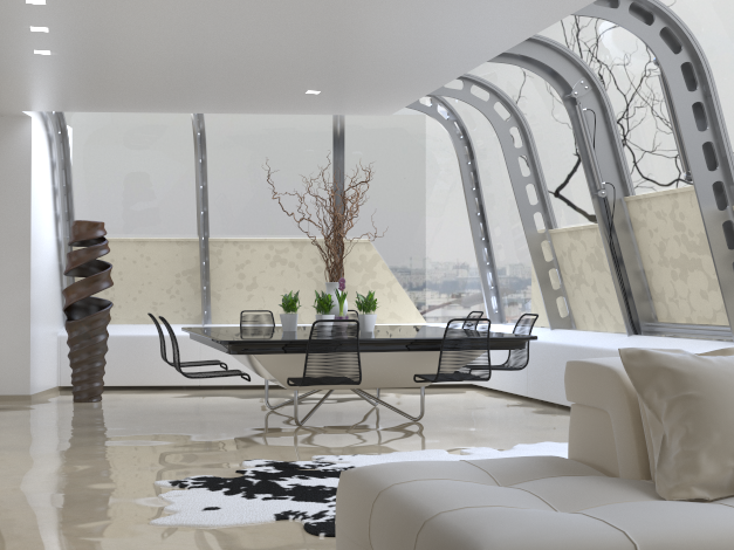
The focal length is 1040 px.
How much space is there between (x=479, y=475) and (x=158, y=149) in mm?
8914

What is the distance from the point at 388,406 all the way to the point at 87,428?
8.18ft

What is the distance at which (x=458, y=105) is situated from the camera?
443 inches

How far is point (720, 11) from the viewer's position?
689 cm

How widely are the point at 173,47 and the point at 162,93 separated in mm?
1821

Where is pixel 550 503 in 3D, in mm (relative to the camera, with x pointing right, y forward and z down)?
(562, 3152, 700)

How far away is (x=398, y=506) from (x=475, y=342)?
4901mm

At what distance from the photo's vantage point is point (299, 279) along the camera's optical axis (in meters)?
12.2

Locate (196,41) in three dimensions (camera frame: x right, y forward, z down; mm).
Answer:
(-1221, 7500, -1673)

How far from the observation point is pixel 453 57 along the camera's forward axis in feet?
26.0

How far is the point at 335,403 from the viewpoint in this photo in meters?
10.4

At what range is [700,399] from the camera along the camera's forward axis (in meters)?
3.23

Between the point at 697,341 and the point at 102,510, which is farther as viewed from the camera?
the point at 697,341

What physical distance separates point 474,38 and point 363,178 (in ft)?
15.5

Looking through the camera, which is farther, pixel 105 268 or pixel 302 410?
pixel 105 268

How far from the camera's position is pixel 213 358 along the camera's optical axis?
11.8 metres

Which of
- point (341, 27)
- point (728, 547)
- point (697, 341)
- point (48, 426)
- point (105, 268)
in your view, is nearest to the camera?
point (728, 547)

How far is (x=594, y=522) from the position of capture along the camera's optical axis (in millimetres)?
2793

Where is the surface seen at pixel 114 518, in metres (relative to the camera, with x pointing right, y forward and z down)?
(-1.23, 5.12, 1.19)

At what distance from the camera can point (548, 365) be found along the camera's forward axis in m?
9.90

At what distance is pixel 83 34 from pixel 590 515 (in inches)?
223

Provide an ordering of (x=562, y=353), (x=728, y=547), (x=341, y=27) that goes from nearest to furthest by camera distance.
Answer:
(x=728, y=547) → (x=341, y=27) → (x=562, y=353)
